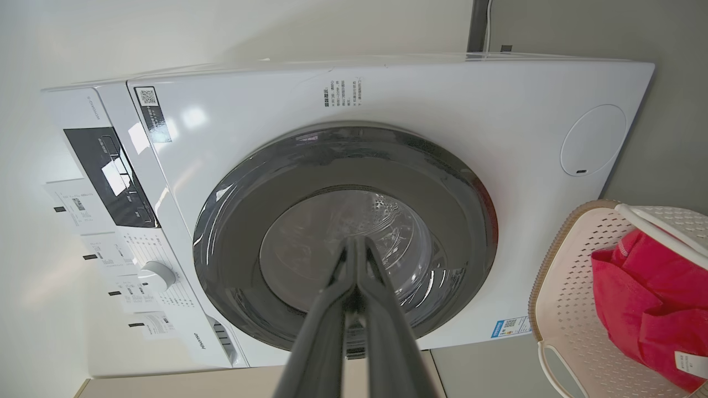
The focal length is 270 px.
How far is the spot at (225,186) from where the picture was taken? around 334 mm
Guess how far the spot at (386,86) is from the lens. around 300 mm
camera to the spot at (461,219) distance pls around 360 mm
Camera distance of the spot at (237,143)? around 330 mm
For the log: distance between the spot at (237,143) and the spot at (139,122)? around 116 mm
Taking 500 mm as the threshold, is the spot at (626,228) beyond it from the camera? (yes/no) no
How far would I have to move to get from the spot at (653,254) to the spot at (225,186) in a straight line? around 505 mm
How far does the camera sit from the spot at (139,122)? around 316 mm
